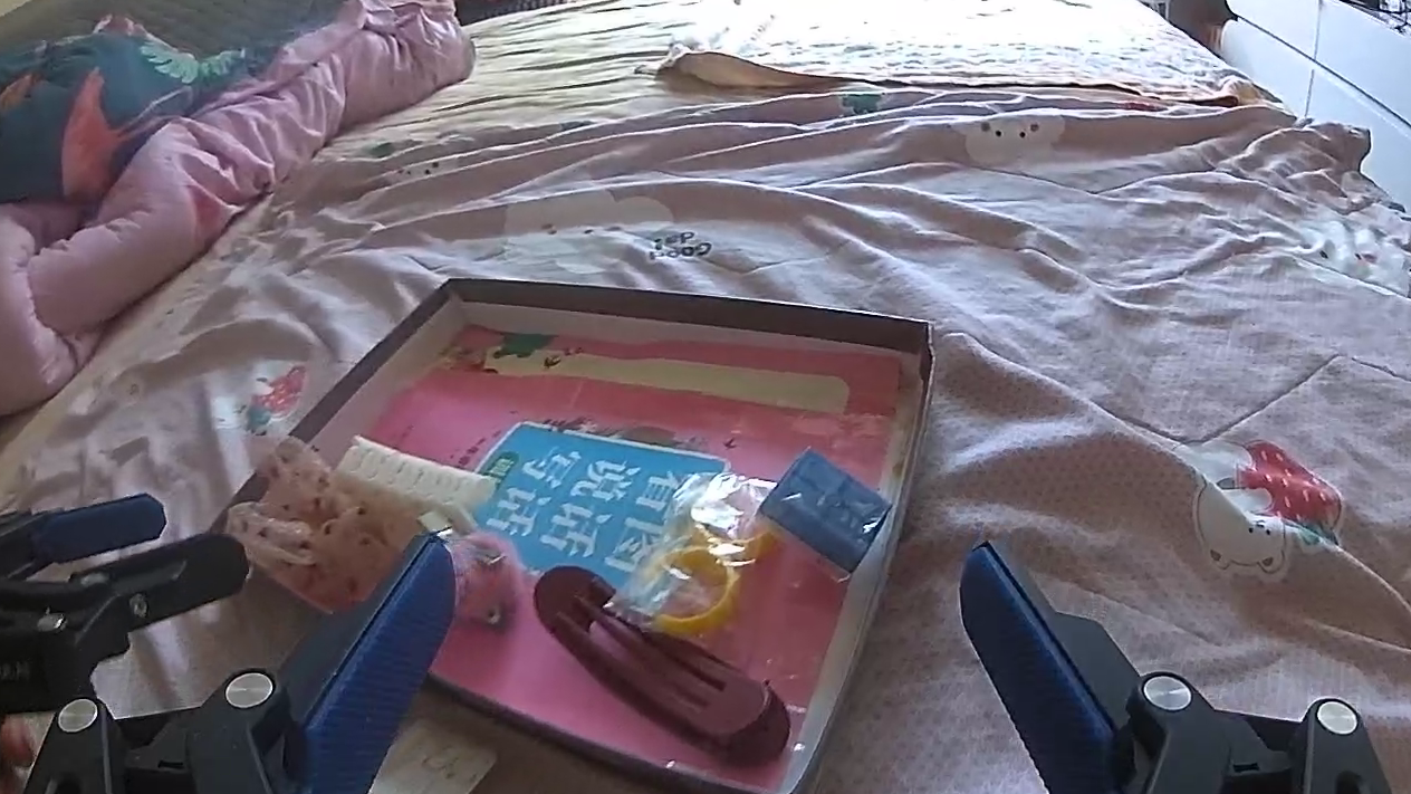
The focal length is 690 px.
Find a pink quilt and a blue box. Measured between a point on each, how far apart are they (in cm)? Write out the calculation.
Pink quilt: pixel (190, 169), depth ≈ 68.1 cm
Blue box: pixel (832, 509), depth ≈ 24.7 cm
Gap across the image ≈ 78.4 cm
Depth gap = 68.1 − 24.7 = 43.4 cm
Distance = √(gap across the image² + depth gap²) = √(78.4² + 43.4²) = 89.6 cm
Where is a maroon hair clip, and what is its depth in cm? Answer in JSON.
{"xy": [670, 666], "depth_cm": 22.7}
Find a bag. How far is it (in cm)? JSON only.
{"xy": [703, 582], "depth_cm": 24.4}
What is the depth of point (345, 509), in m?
0.290
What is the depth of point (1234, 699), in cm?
16.9
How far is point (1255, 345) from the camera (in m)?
0.294
